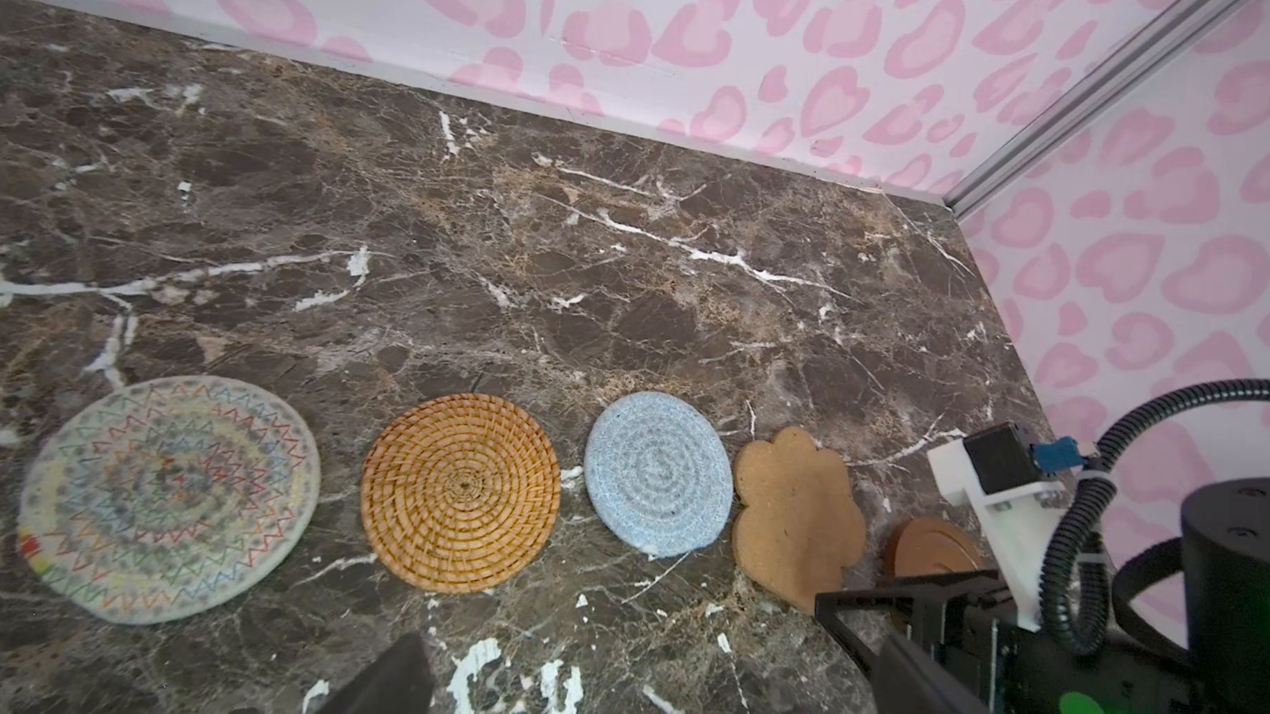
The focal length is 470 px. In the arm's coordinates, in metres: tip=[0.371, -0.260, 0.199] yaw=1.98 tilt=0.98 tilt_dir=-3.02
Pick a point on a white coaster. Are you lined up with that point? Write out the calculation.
White coaster: at (169, 497)
Going straight down, the gripper lands at: (504, 652)
Offset right in the picture ≈ -0.158 m
Offset up in the picture ≈ 0.061 m
Picture right, in the arm's axes = (cos(yaw), sin(yaw)) = (cos(1.98), sin(1.98)) = (-0.398, 0.917)
Picture up, in the arm's axes = (-sin(yaw), cos(yaw)) = (-0.917, -0.398)
Move = offset right · picture right + offset up · picture up = -0.158 · (-0.398, 0.917) + 0.061 · (-0.917, -0.398) = (0.007, -0.169) m
New position = tip + move = (0.371, -0.260) + (0.007, -0.169) = (0.378, -0.429) m
Distance to move = √(0.007² + (-0.169)²) = 0.169 m
Lined up (within 0.02 m)? 0.169 ≥ 0.02, so no
